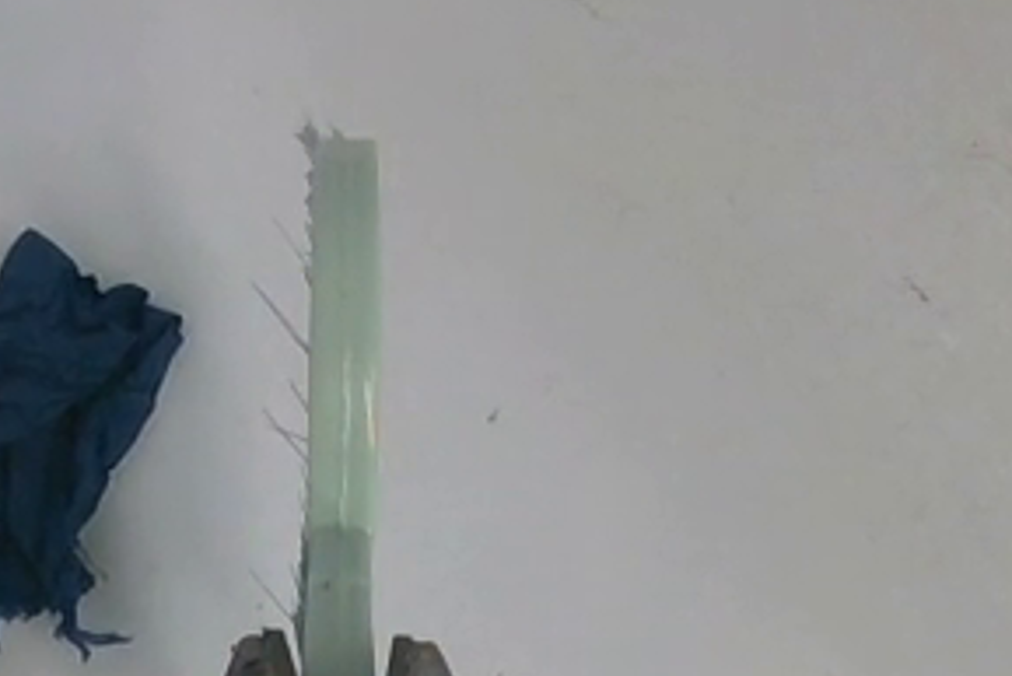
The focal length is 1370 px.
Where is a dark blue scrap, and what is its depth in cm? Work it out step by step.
Pixel: (47, 397)
Opposite edges: (4, 618), (74, 268)
Size in the image = sqrt((74 - 4)^2 + (618 - 268)^2) = 357 px
Physical size ≈ 10.0 cm
Distance from the camera = focal length * physical size / size in the image = 1370 * 10.0 / 357 = 38.4 cm
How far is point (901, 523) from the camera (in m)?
0.367
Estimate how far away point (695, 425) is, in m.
0.372
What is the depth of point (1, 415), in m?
0.380
